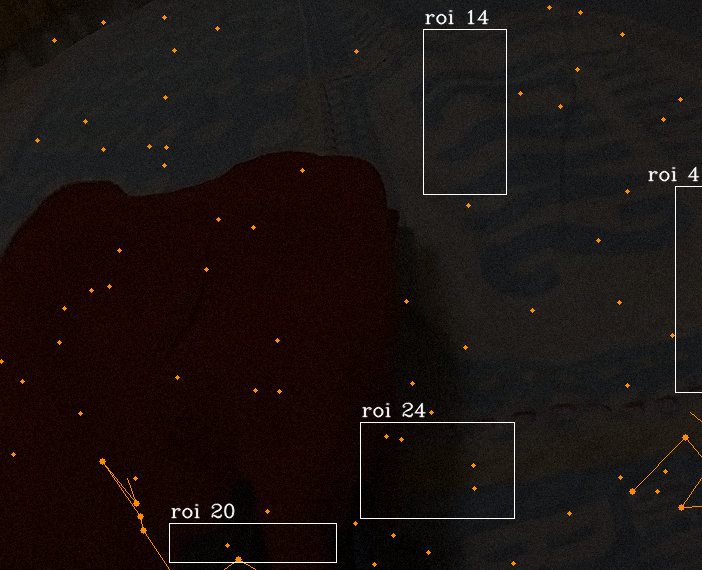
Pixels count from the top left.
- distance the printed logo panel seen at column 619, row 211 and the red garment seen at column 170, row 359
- 18.1 cm
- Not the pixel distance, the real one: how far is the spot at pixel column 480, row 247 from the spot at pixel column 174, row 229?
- 12.0 cm
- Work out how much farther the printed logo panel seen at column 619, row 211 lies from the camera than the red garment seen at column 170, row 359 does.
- 5.2 cm
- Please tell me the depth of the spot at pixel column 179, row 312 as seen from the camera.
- 15.2 cm
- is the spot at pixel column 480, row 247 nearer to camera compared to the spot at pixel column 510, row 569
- No
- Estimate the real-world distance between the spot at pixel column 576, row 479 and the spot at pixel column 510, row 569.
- 3.3 cm
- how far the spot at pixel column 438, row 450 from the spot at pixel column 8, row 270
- 21.8 cm
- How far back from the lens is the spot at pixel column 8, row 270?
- 21.2 cm
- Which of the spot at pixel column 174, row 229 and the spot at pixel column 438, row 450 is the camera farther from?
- The spot at pixel column 174, row 229
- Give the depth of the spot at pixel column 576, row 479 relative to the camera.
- 12.9 cm
